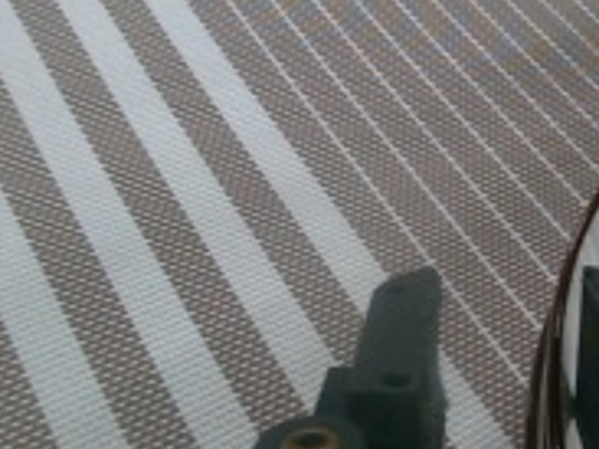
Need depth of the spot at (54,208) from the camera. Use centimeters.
Approximately 18.5 cm.
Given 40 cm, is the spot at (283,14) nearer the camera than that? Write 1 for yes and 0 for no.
1
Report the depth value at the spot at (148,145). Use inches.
Approximately 7.8 in.
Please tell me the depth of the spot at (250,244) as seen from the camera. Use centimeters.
Approximately 18.0 cm.
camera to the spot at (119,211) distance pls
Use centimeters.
Approximately 18.5 cm.
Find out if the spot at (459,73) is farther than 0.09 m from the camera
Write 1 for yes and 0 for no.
1
